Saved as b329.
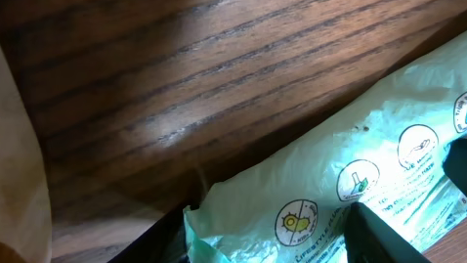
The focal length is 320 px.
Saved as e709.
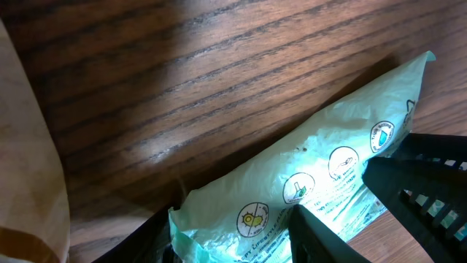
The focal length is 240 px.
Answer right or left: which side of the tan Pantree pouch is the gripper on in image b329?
Right.
